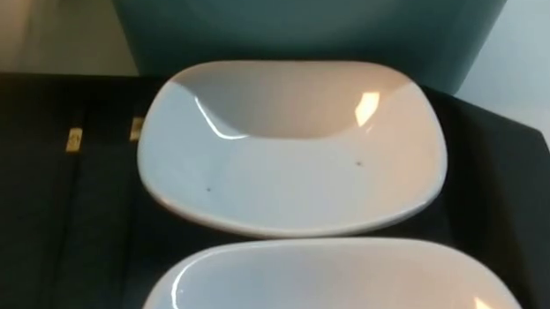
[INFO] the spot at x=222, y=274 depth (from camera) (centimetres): 27.9
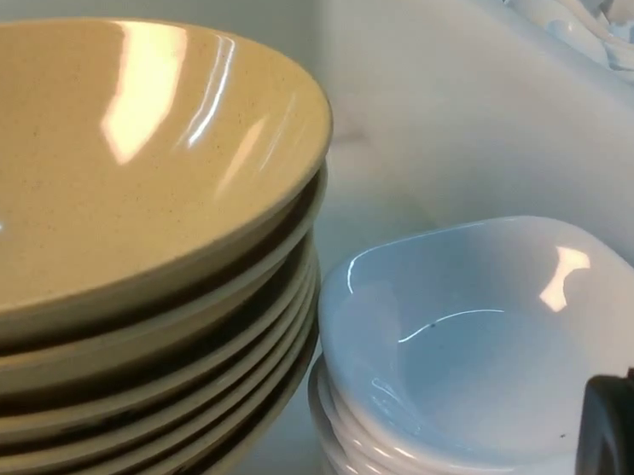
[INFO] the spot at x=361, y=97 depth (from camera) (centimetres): 57.4
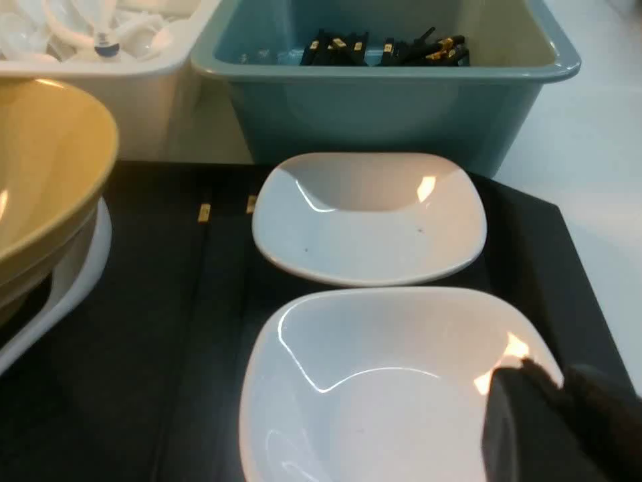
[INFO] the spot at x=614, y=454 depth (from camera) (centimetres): 8.7
